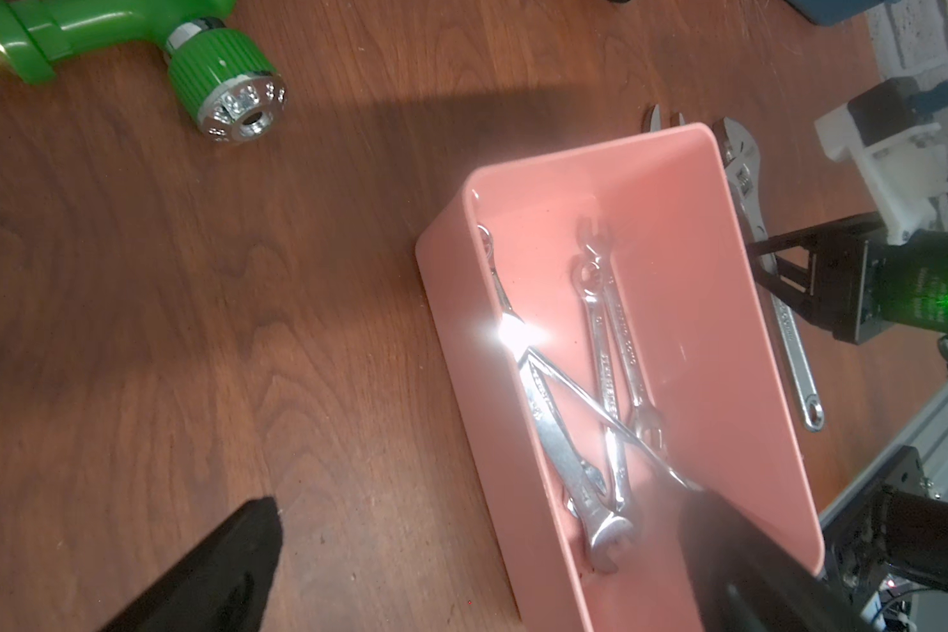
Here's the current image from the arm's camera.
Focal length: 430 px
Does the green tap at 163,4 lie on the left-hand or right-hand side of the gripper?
Left.

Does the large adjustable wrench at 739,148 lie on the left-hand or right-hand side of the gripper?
Right.

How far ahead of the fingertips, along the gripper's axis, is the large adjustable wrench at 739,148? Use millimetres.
310mm.

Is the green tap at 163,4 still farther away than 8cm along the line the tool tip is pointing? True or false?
True.

